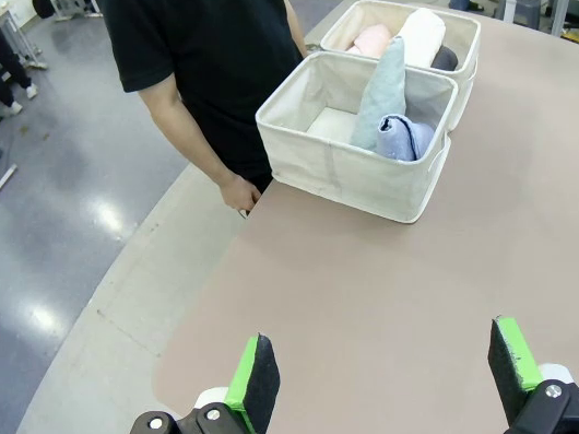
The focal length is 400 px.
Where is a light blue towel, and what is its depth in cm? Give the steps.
Location: (403, 140)
Edges: (395, 159), (410, 120)
Size in pixels = √((410 − 395)² + (159 − 120)²) = 42 px
Physical size ≈ 5.9 cm
Depth = focal length × physical size ÷ size in pixels = 400 × 5.9 ÷ 42 = 56.2 cm
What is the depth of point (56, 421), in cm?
126.3
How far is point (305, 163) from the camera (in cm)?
61.7
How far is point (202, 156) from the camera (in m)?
0.82
